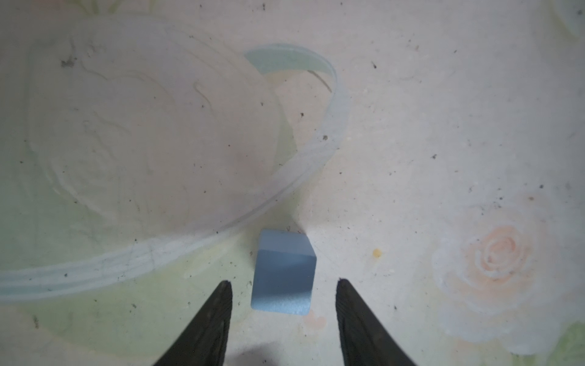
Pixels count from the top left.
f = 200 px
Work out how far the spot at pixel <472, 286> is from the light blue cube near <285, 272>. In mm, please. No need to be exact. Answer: 138 mm
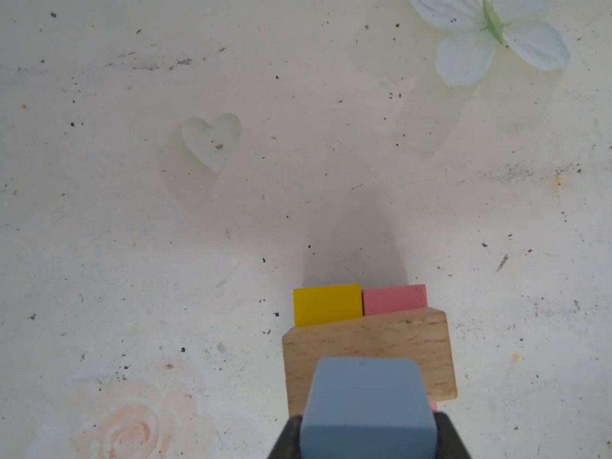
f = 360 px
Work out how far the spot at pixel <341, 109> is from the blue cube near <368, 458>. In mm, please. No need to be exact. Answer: 182 mm
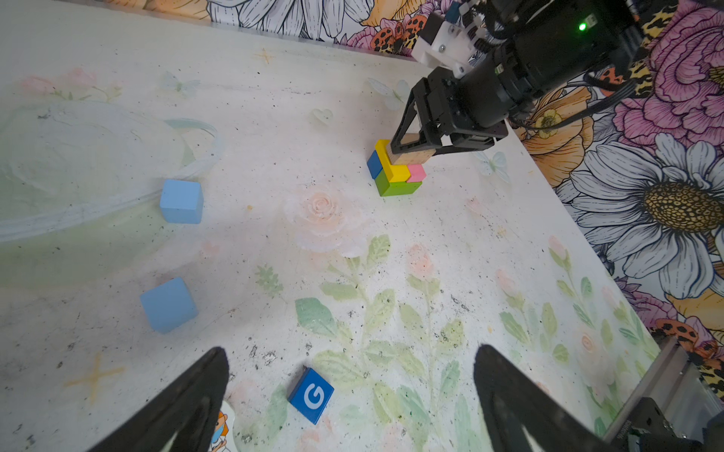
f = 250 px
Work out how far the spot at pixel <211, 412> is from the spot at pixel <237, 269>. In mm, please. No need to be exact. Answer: 192 mm
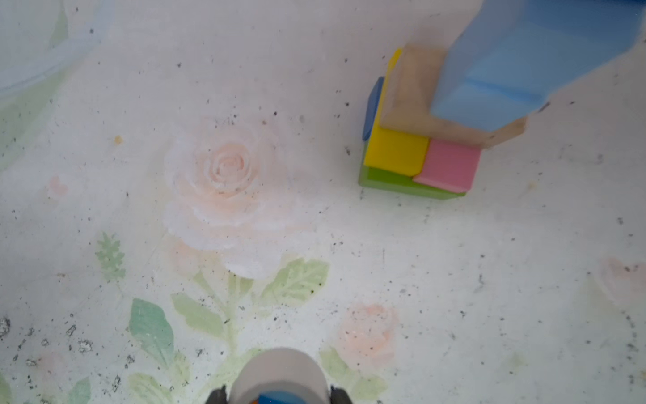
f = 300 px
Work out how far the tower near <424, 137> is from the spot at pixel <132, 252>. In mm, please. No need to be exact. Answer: 212 mm
